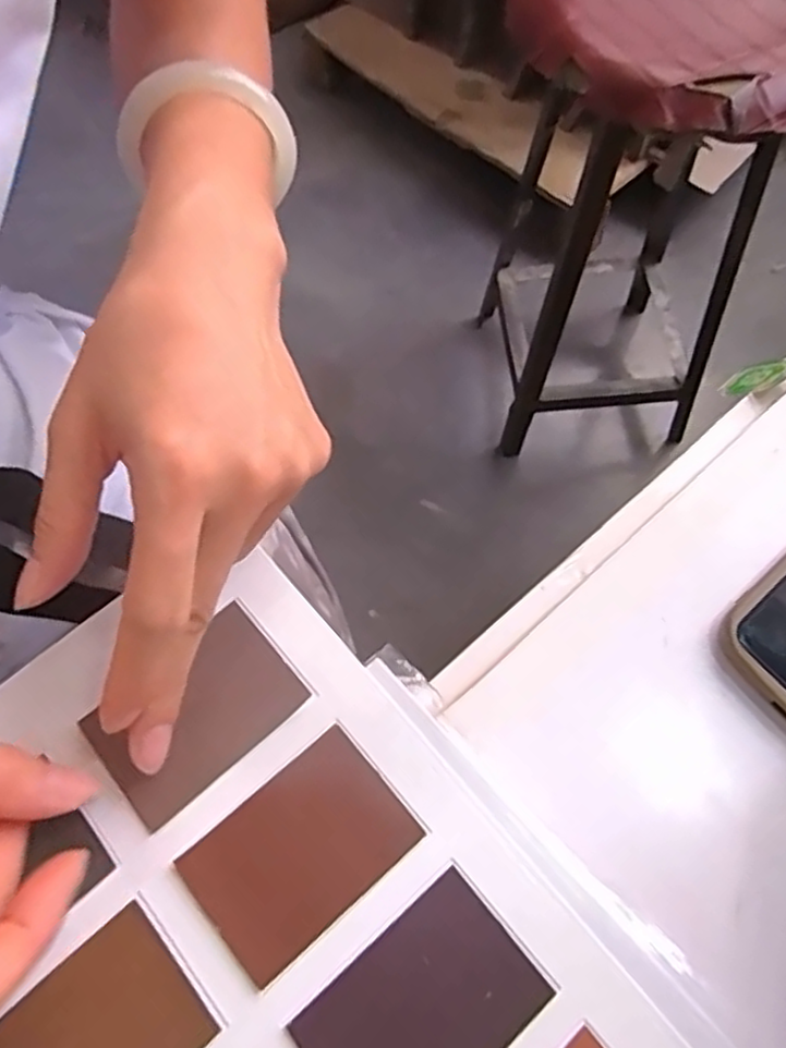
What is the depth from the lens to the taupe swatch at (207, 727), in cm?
26.8
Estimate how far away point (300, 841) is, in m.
0.246
